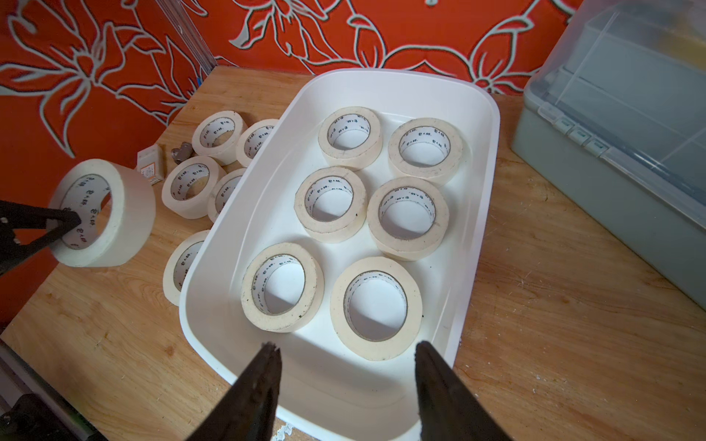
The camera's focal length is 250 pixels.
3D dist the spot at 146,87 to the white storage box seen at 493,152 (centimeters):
77
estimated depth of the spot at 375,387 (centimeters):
30
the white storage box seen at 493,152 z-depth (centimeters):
31
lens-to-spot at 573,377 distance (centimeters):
28
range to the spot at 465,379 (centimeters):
29
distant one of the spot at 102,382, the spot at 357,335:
spot at 102,382
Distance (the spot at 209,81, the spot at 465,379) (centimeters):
83
